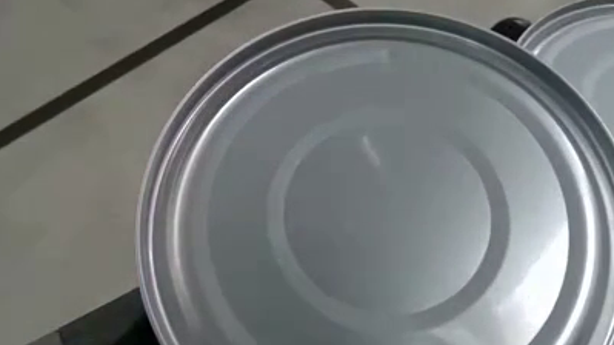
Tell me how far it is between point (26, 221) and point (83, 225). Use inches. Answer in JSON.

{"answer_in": 6.7}

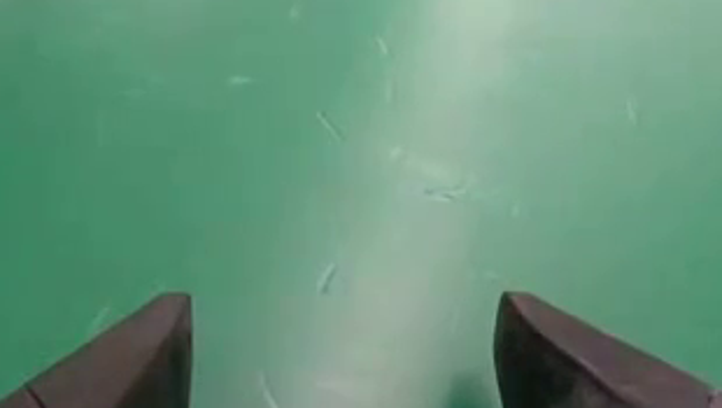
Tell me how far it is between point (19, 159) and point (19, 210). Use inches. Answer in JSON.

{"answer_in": 0.4}

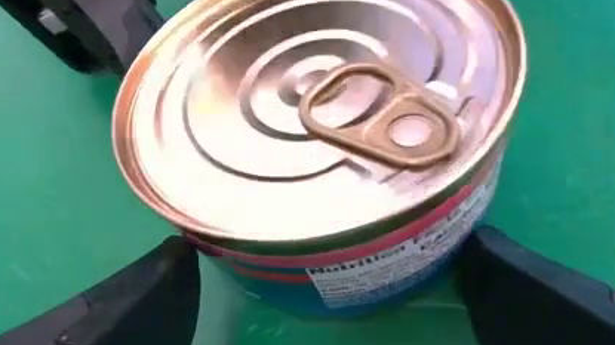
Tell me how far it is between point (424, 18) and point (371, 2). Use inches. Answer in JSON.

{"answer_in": 0.6}

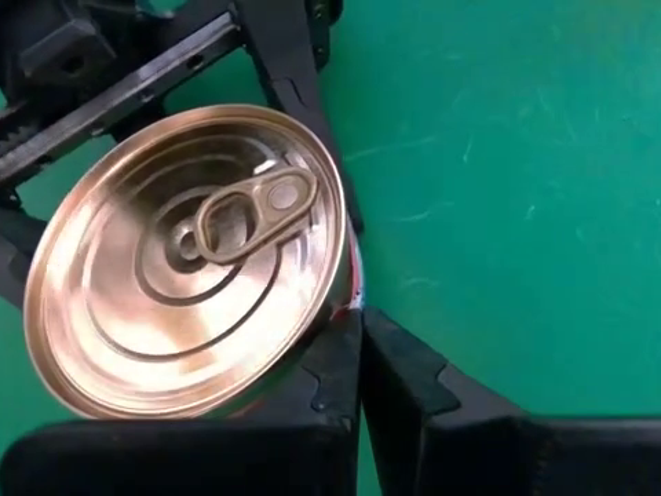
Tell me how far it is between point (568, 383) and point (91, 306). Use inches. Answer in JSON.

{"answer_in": 5.0}

